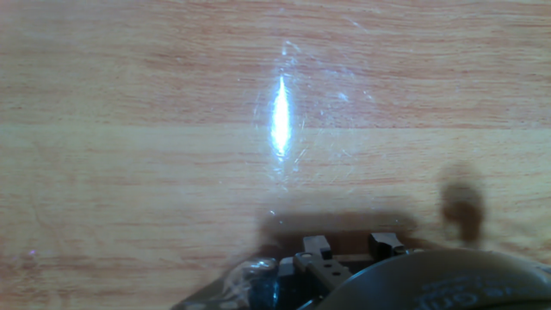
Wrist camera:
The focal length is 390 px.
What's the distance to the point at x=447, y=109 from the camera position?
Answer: about 24.4 cm
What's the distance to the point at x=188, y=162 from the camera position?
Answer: about 24.6 cm
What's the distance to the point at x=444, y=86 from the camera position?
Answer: about 24.5 cm
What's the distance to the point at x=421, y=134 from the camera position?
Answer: about 24.4 cm
